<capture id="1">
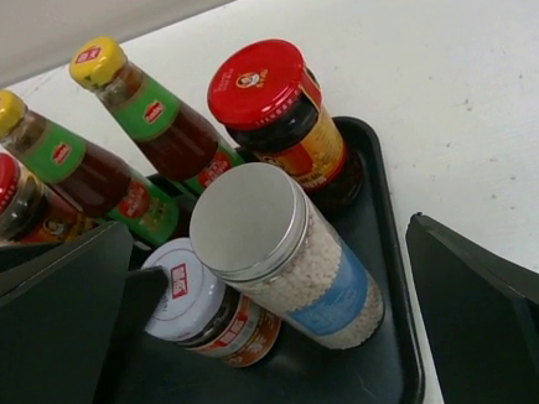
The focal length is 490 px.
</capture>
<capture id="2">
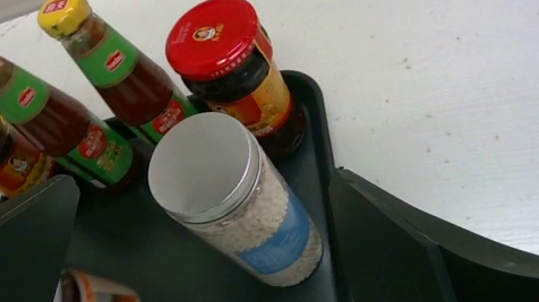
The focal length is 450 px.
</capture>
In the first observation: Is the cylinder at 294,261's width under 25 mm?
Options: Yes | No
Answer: No
